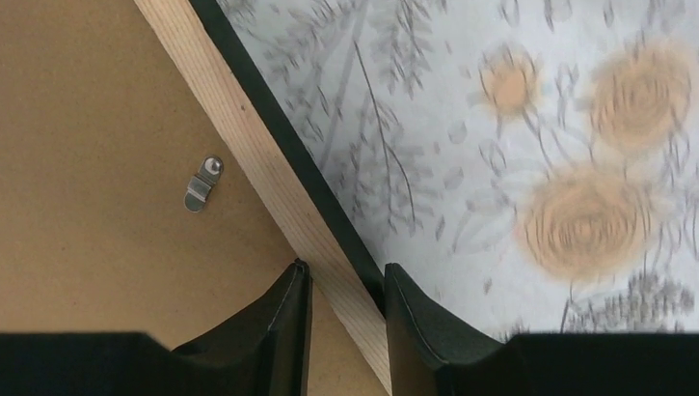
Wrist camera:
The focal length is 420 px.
### Estimate how far from the lens pixel <318, 199> is. Use centimeters. No need to be exact.
About 14cm

### From this vantage point, how far off is pixel <455, 309> in centimeters? No need to be exact.
About 16cm

### Looking at this photo, what's the depth of pixel <297, 50> in centimeters? No need to be exact.
About 14cm

